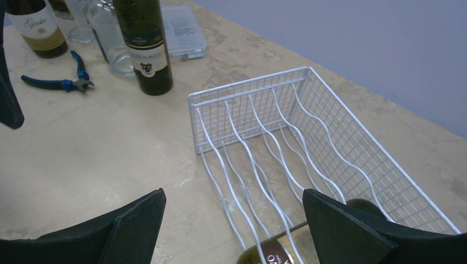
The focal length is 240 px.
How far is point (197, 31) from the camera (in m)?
0.61
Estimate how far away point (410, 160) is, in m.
0.48
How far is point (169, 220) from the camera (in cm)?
36.8
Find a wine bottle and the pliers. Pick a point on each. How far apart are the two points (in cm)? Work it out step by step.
Wine bottle: at (138, 12), depth ~ 38.1 cm
Pliers: at (69, 85), depth ~ 49.4 cm
Difference across the image ~ 21.5 cm
Depth difference = 49.4 - 38.1 = 11.3 cm
Total distance = sqrt(difference across the image**2 + depth difference**2) = sqrt(21.5**2 + 11.3**2) = 24.3 cm
